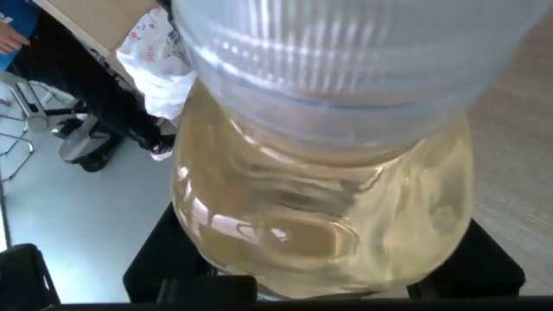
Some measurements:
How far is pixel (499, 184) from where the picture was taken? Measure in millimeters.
Roughly 263mm
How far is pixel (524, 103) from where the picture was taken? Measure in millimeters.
Roughly 289mm
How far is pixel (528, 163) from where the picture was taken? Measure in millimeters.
Roughly 261mm
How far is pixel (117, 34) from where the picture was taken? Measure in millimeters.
Roughly 809mm
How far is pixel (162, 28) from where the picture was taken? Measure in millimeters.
Roughly 596mm
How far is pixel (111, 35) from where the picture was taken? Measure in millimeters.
Roughly 803mm
